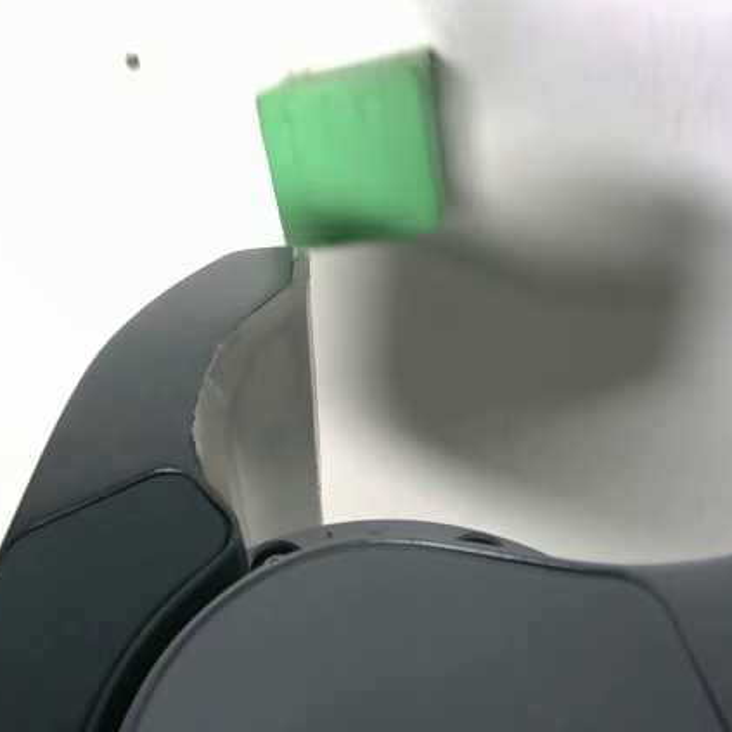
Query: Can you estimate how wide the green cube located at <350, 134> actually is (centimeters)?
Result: Maybe 4.1 centimeters.
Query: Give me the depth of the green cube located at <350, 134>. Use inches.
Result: Estimated at 6.3 inches.
